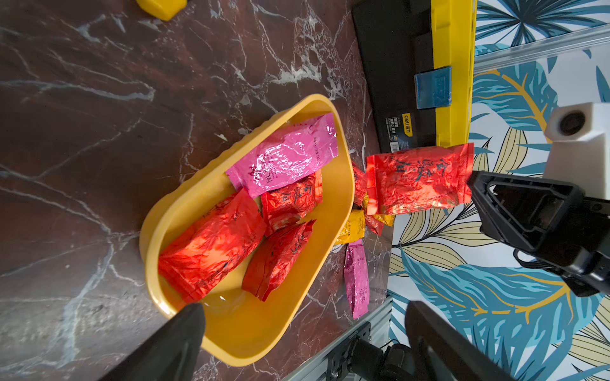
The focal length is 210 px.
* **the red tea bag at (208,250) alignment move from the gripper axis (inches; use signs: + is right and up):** (-3.3, -1.6)
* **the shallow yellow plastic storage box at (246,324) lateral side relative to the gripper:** left
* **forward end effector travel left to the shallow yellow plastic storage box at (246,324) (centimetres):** 7.1
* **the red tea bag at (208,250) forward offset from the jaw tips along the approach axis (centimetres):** 8.1
